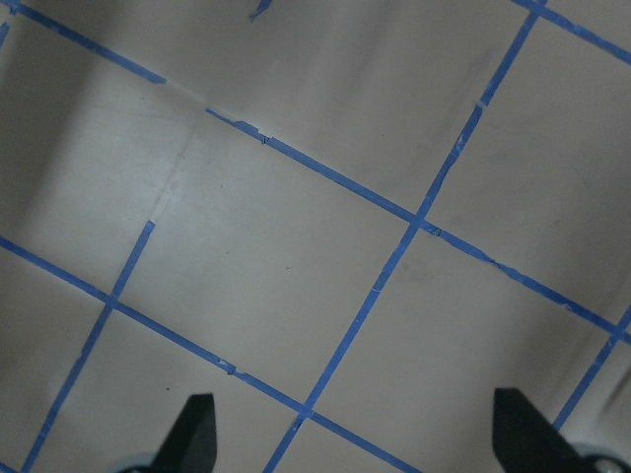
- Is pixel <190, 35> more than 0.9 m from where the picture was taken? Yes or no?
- no
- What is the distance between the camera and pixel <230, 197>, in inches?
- 19.1 in
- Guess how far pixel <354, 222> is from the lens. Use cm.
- 47.8 cm
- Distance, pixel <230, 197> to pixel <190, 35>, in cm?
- 17.2 cm
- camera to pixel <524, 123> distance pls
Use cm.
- 45.7 cm
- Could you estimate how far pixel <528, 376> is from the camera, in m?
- 0.480 m
